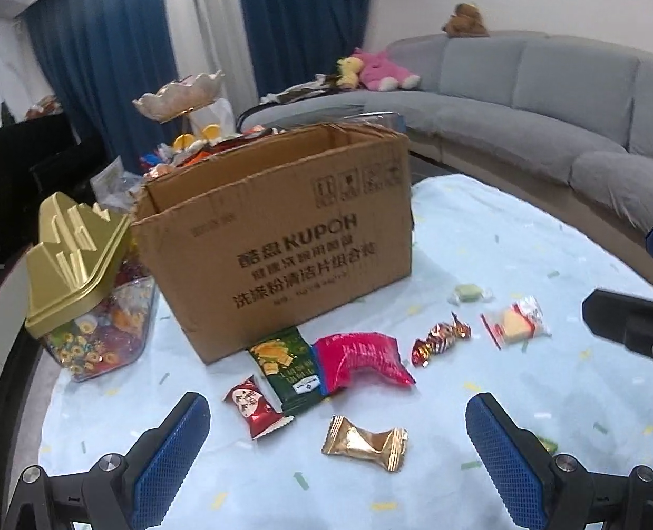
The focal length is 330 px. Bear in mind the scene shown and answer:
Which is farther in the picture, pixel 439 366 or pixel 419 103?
pixel 419 103

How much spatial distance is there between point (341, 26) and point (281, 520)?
3117 millimetres

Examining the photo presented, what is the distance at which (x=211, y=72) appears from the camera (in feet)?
6.914

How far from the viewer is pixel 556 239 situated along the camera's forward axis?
353 millimetres

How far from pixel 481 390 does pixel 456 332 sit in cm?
5.7

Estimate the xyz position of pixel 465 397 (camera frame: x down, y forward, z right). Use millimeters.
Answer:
(97, 211, 104)

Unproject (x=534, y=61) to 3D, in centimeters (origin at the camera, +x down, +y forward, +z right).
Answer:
(-112.5, 119.6, 105.8)

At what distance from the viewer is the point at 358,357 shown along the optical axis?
0.734 ft

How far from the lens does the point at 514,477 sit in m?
0.061

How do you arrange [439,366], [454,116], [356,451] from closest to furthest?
1. [356,451]
2. [439,366]
3. [454,116]

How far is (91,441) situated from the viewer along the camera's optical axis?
21.6cm

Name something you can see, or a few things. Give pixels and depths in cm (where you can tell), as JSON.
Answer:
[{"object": "dark green packet", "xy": [289, 368], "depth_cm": 24.8}, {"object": "clear-wrapped cracker packet", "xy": [516, 322]}, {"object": "open cardboard box", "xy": [284, 247], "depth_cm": 25.8}, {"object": "grey curved sofa", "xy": [553, 105], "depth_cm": 115.9}, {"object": "gold lid", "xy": [78, 258], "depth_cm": 26.1}, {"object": "red-and-gold twisted candy", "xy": [440, 340], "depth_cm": 24.2}]

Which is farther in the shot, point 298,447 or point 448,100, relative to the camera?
point 448,100

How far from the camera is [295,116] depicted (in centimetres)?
181.7

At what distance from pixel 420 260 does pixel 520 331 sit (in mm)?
150

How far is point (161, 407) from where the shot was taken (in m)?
0.247

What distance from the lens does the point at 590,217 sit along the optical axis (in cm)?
73.9

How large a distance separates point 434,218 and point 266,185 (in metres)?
0.287
